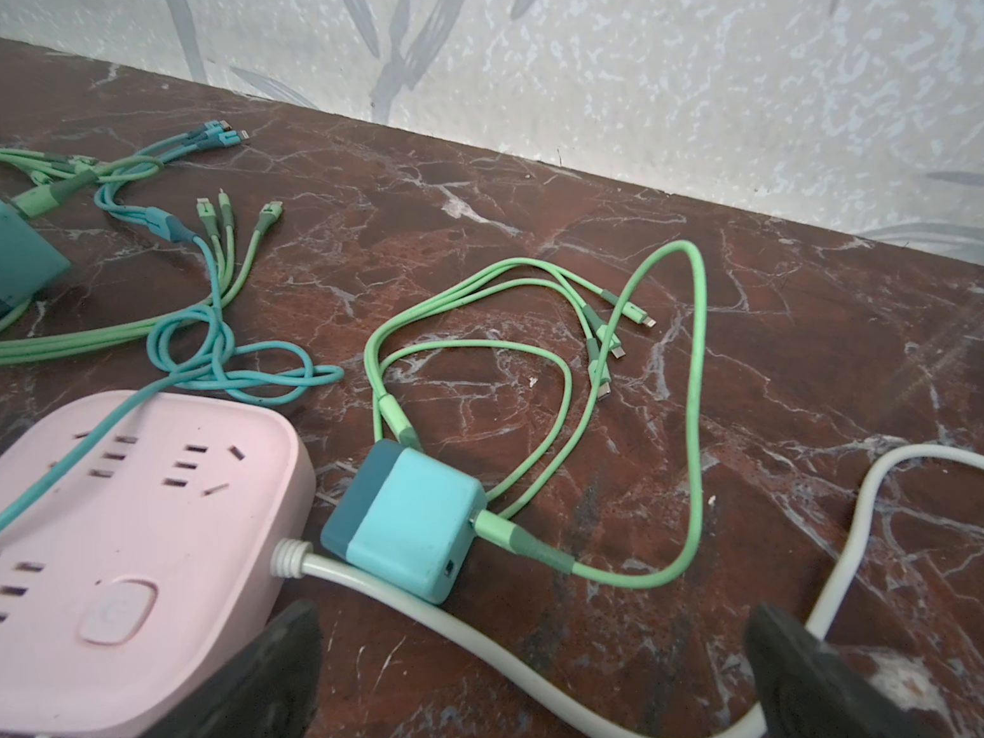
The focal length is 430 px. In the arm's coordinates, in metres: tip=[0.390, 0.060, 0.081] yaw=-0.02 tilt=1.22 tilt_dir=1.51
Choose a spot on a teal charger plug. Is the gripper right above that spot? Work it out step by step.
Teal charger plug: at (397, 527)
Spot straight below the gripper: (501, 686)
Gap right in the image ~ -0.039 m
Gap up in the image ~ 0.037 m
Image right, in the arm's axes = (cos(yaw), sin(yaw)) = (cos(-0.02), sin(-0.02)) = (1.000, -0.020)
Image up, in the arm's axes = (-sin(yaw), cos(yaw)) = (0.020, 1.000)
Move = gap right * image right + gap up * image up = -0.039 * (1.000, -0.020) + 0.037 * (0.020, 1.000) = (-0.038, 0.038) m
Goal = tip + move = (0.390, 0.060) + (-0.038, 0.038) = (0.352, 0.098) m
Length of the move = sqrt((-0.038)**2 + 0.038**2) = 0.054 m
Lined up (within 0.02 m)? 0.054 >= 0.02, so no
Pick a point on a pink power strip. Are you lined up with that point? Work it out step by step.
Pink power strip: at (88, 618)
Spot straight below the gripper: (501, 686)
Gap right in the image ~ -0.119 m
Gap up in the image ~ 0.009 m
Image right, in the arm's axes = (cos(yaw), sin(yaw)) = (cos(-0.02), sin(-0.02)) = (1.000, -0.020)
Image up, in the arm's axes = (-sin(yaw), cos(yaw)) = (0.020, 1.000)
Move = gap right * image right + gap up * image up = -0.119 * (1.000, -0.020) + 0.009 * (0.020, 1.000) = (-0.119, 0.011) m
Goal = tip + move = (0.390, 0.060) + (-0.119, 0.011) = (0.271, 0.071) m
Length of the move = sqrt((-0.119)**2 + 0.011**2) = 0.120 m
Lined up (within 0.02 m)? 0.120 >= 0.02, so no
